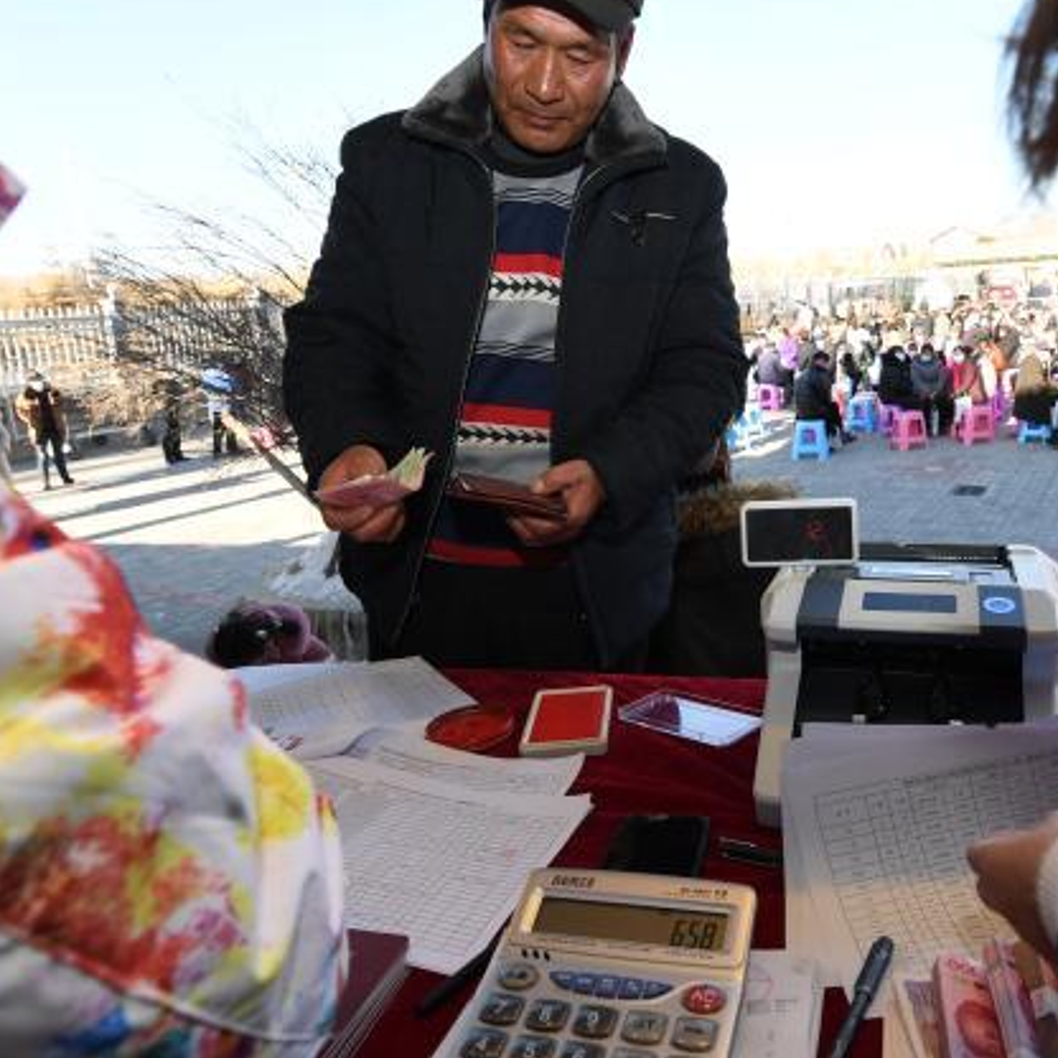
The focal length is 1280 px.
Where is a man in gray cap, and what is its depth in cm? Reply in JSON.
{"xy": [522, 316], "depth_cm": 131.8}
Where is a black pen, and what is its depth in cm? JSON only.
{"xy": [853, 1021], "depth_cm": 65.4}
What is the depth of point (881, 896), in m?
0.754
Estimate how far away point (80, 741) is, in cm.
39.9
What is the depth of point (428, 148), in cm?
133.1
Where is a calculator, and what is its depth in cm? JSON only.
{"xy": [593, 1044], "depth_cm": 63.3}
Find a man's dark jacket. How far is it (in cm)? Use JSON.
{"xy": [601, 336], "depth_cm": 130.2}
